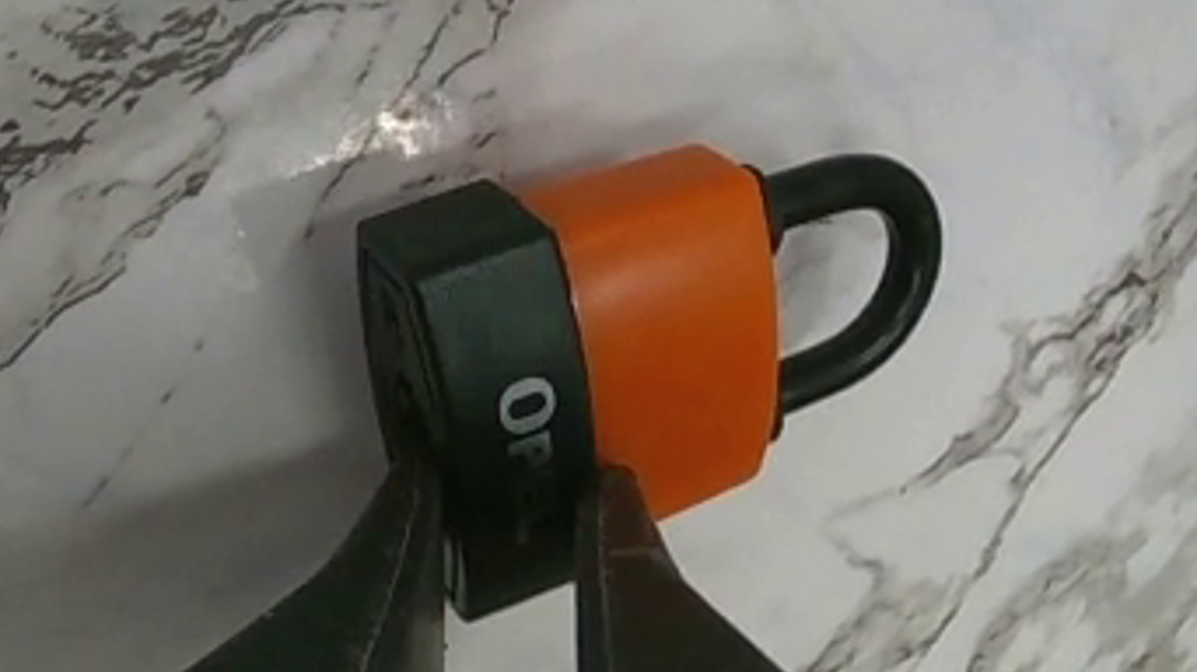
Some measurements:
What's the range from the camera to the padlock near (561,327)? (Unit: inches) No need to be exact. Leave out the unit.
5
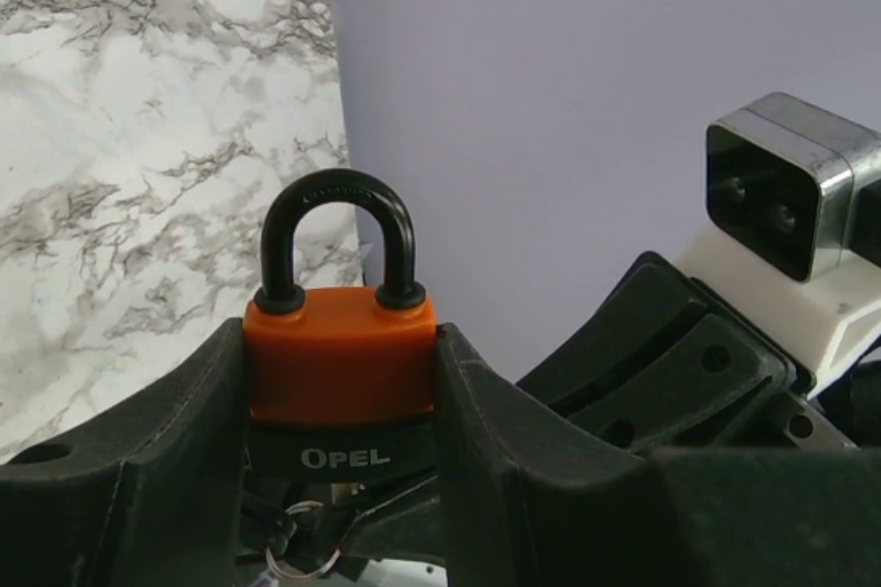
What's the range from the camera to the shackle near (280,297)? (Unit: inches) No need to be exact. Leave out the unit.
5
